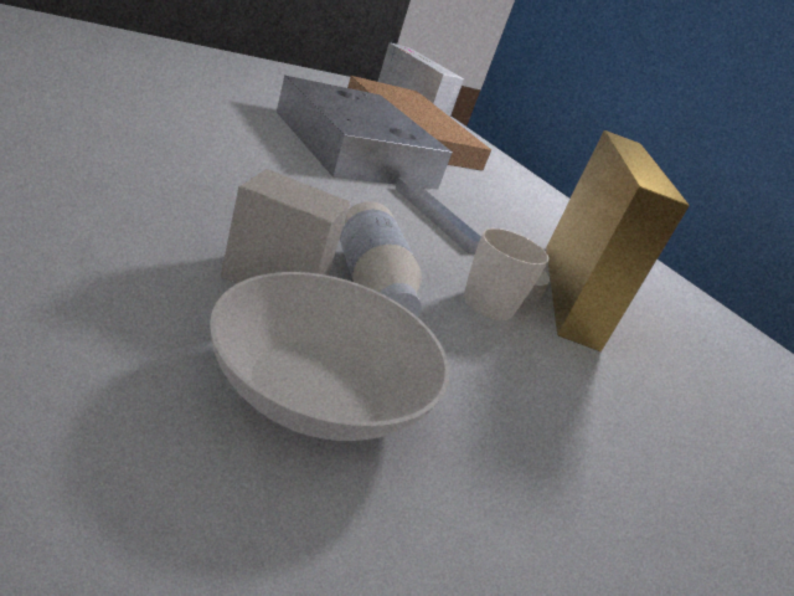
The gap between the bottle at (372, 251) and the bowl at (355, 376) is 1.4 cm.
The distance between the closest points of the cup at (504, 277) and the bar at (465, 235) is 7.1 cm.
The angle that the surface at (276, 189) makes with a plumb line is 90°.
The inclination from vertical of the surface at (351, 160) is 0°.
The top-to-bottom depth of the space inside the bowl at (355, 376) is 3.5 cm.
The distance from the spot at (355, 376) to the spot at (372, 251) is 11.0 cm.
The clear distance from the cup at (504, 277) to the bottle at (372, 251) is 5.8 cm.
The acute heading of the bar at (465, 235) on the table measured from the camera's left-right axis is 57°.
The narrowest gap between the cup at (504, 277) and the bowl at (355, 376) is 12.2 cm.
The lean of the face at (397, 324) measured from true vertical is 26°.
